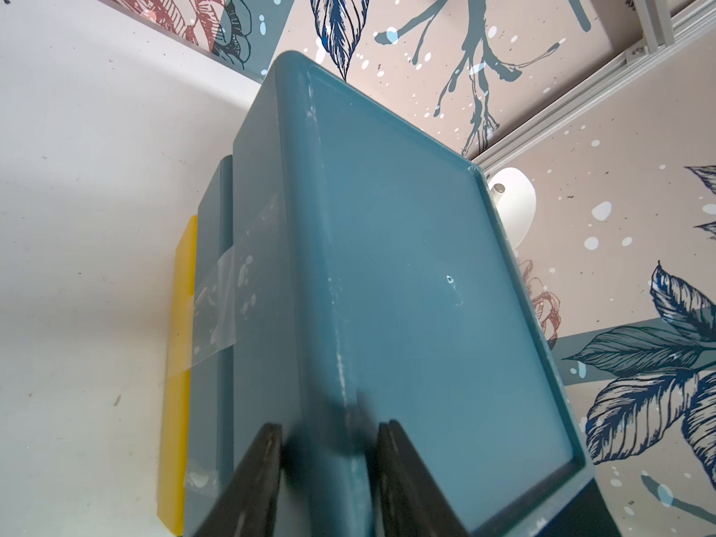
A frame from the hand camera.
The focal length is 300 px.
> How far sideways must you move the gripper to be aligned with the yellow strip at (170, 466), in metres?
Left by 0.112 metres
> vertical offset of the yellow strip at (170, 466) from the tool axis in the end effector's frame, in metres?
Down by 0.126 metres
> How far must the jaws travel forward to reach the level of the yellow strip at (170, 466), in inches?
2.6 inches
